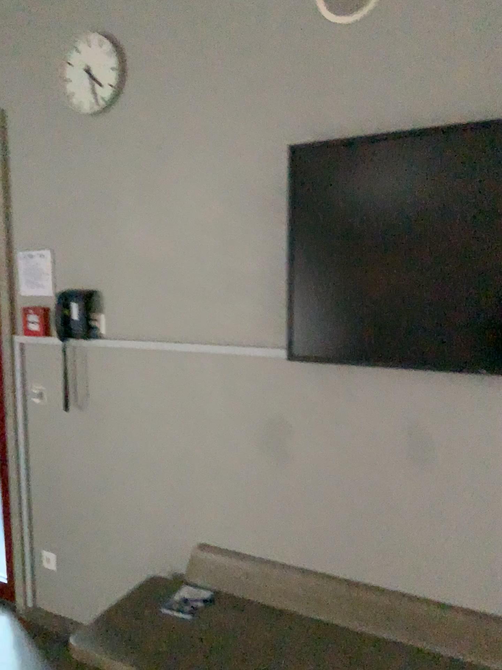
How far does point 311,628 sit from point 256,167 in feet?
5.39

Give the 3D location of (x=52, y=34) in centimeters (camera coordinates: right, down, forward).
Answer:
(-86, -128, 243)

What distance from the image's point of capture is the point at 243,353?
6.92 feet

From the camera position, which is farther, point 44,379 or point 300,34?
point 44,379

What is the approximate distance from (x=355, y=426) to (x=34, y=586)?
1919 mm

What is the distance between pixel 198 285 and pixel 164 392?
0.47m

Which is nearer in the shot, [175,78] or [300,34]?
[300,34]

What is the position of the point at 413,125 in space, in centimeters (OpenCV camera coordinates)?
(52, -64, 176)

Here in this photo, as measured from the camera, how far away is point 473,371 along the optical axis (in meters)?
1.68

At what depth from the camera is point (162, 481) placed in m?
2.35

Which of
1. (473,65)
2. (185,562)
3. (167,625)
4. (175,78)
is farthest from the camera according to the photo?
(185,562)

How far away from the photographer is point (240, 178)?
2.06 meters

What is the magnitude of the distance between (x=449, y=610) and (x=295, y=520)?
22.8 inches

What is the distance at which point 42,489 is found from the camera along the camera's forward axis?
8.88 feet

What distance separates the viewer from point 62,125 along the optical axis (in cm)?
245

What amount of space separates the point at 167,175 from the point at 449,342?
1.25 meters

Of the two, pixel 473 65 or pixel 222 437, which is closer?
pixel 473 65

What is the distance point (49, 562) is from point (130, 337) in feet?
4.11

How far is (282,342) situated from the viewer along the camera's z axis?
2021 millimetres

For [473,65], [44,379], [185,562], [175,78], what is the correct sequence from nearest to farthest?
[473,65], [175,78], [185,562], [44,379]

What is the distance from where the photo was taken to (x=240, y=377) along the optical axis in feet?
7.00

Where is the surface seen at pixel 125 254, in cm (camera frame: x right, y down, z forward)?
(-52, -31, 234)

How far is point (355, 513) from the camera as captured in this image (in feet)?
6.41
